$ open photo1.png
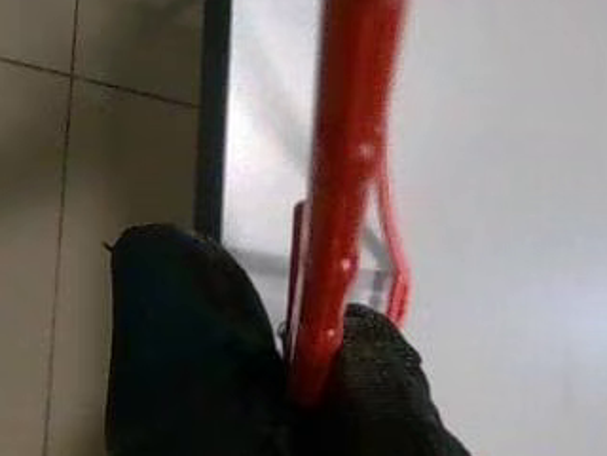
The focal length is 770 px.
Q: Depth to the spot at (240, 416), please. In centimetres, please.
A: 6.7 centimeters
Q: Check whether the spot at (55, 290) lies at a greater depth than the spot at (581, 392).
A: yes
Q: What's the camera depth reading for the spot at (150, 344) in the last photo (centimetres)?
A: 7.2 centimeters
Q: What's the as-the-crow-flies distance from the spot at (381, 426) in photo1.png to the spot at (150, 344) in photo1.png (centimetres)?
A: 2.3 centimeters
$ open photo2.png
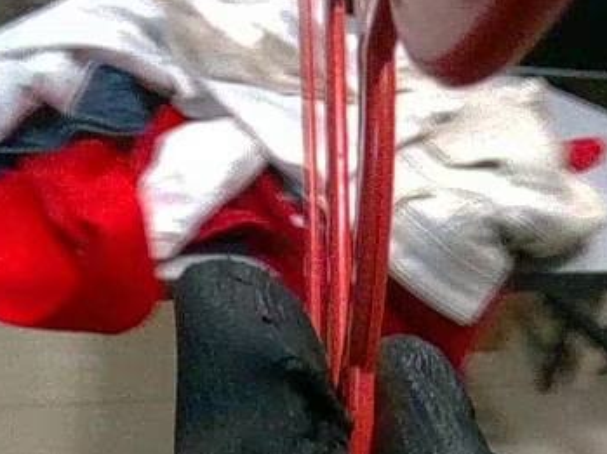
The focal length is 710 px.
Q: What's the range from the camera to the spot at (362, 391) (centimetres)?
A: 7.6 centimeters
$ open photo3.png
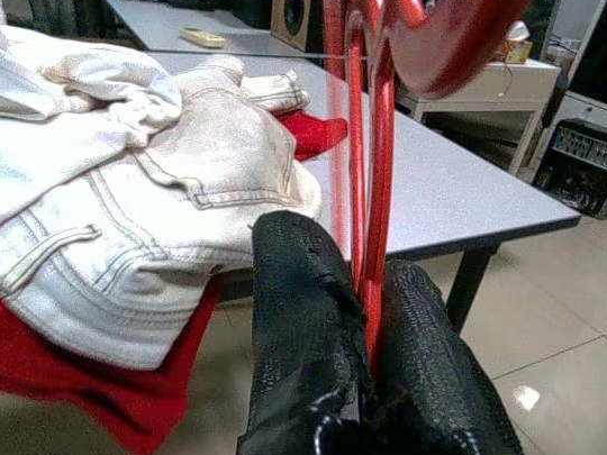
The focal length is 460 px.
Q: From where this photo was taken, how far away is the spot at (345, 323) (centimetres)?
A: 6.3 centimeters
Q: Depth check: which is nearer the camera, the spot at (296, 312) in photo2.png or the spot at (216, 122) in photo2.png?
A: the spot at (296, 312) in photo2.png
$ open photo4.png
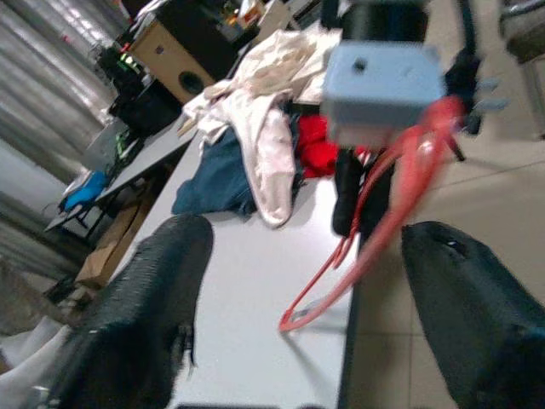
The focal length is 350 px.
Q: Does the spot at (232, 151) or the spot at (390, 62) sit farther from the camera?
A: the spot at (232, 151)
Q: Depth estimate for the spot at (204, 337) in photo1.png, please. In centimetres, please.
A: 7.2 centimeters
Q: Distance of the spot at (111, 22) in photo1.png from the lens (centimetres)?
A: 97.8 centimeters
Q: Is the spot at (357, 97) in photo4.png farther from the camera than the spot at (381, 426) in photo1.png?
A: yes
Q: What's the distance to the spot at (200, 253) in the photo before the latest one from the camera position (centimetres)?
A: 26.6 centimeters
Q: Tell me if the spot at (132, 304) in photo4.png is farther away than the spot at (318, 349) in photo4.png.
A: no
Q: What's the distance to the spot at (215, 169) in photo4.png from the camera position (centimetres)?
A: 62.9 centimeters
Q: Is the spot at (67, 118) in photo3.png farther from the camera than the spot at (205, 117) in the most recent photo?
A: no
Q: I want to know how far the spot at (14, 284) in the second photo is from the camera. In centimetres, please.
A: 37.6 centimeters
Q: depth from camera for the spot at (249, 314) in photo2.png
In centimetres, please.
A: 7.8 centimeters
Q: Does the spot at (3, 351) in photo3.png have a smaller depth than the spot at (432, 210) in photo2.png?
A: yes
